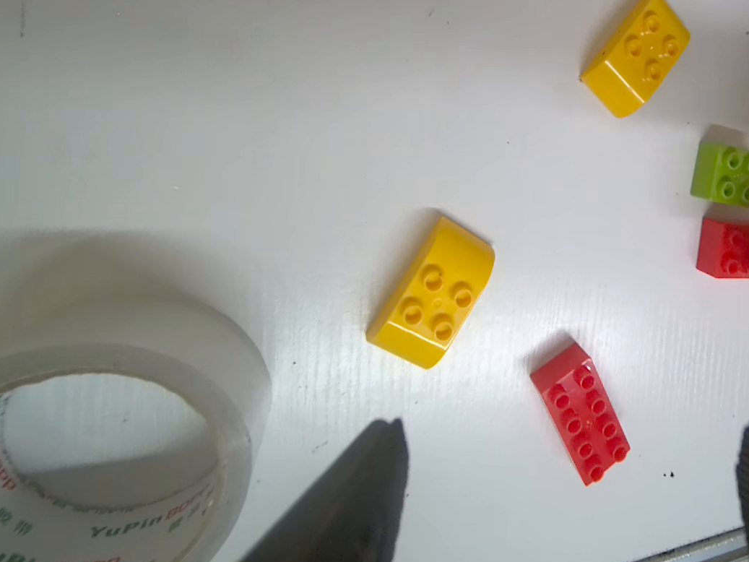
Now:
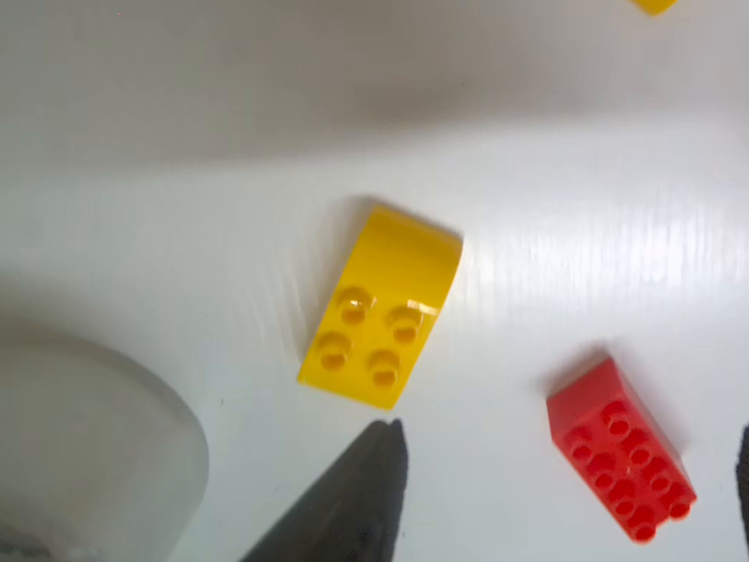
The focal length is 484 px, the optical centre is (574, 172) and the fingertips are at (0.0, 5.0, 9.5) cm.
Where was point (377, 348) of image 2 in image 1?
[439, 312]
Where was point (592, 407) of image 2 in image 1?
[568, 370]
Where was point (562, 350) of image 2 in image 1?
[546, 334]
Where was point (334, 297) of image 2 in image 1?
[419, 271]
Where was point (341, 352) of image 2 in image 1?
[418, 311]
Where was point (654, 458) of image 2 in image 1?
[607, 409]
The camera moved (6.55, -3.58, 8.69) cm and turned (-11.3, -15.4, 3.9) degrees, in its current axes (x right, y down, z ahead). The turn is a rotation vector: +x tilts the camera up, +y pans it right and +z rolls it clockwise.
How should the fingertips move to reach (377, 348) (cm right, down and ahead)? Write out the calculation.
Same point in image 1: (439, 312)
Lens distortion: small
Corrected for the turn = (439, 312) rotated by (11.3, 15.4, -3.9) degrees = (581, 213)
Disparity in x = 581 - 377 = 204 px
Pixels from centre = 581 - 574 = 7 px
Depth = (focal length * move right - pixels from centre * move ahead) / disparity = (484 * 6.55 - 7 * 8.69) / 204 = (3170.2 - 60.83) / 204 = 3109.37 / 204 = 15.2 cm
Right of the camera ≈ -6.2 cm
Down from the camera ≈ 5.2 cm
Offset = (right, down, depth) - fingertips = (-6.2, 5.2, 15.2) - (0.0, 5.0, 9.5) = (-6.2, 0.2, 5.7) cm
Between the fingers? no
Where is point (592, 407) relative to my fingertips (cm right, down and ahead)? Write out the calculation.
Same point in image 1: (568, 370)
Lens distortion: small
Corrected for the turn = (568, 370) rotated by (11.3, 15.4, -3.9) degrees = (708, 266)
Disparity in y = 266 - 407 = -141 px
Pixels from centre = 266 - 172 = 94 px
Depth = (focal length * move down - pixels from centre * move ahead) / disparity = (484 * (-3.58) - 94 * 8.69) / (-141) = (-1732.72 - 816.86) / (-141) = -2549.58 / (-141) = 18.1 cm
Right of the camera ≈ 0.7 cm
Down from the camera ≈ 8.2 cm
Offset = (right, down, depth) - fingertips = (0.7, 8.2, 18.1) - (0.0, 5.0, 9.5) = (0.7, 3.2, 8.6) cm
Between the fingers? no
